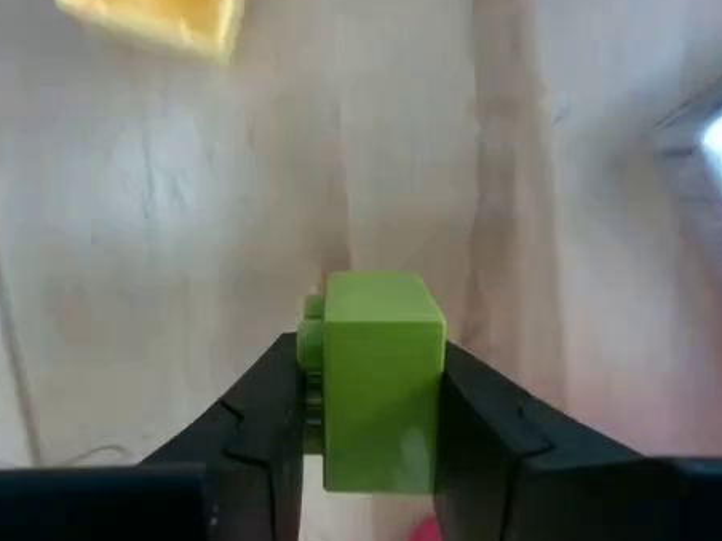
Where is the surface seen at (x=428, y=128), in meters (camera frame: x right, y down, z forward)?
(0.016, -0.035, 0.130)

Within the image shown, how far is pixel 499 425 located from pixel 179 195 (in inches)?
3.55

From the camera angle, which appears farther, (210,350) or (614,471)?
(210,350)

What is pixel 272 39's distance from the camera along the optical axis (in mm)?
120

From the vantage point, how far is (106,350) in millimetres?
125

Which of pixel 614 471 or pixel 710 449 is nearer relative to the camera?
pixel 614 471

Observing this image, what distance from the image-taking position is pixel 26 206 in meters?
0.117

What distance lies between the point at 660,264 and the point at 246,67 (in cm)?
12.0

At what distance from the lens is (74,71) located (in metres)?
0.114

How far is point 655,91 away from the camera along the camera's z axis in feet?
0.455

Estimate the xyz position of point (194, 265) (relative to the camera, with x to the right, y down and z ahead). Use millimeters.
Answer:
(-41, -1, 126)

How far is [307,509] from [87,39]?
0.431ft

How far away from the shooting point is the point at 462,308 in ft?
0.458

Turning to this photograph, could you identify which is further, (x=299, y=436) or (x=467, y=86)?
(x=467, y=86)

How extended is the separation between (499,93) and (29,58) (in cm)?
11.1

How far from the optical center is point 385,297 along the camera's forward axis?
0.314 ft

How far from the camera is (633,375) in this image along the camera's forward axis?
15.2cm
